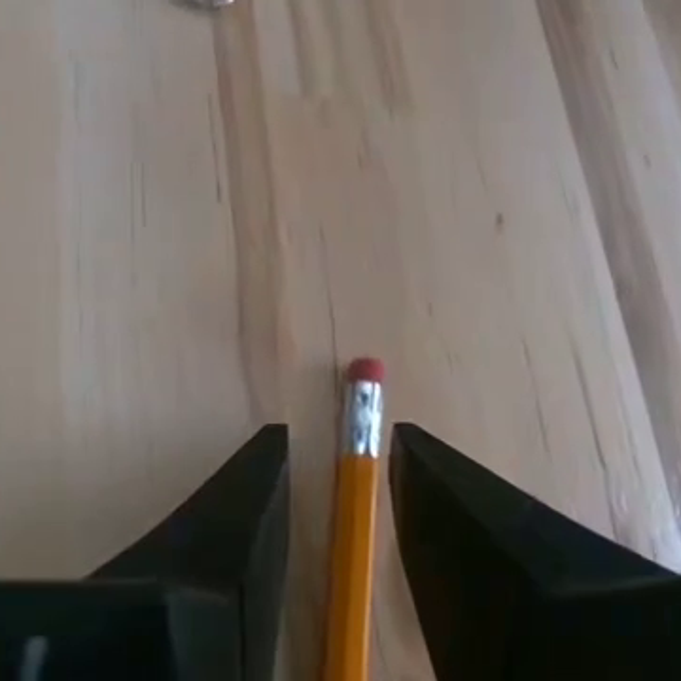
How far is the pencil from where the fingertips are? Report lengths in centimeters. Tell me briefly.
The fingertips are 3.4 cm from the pencil.
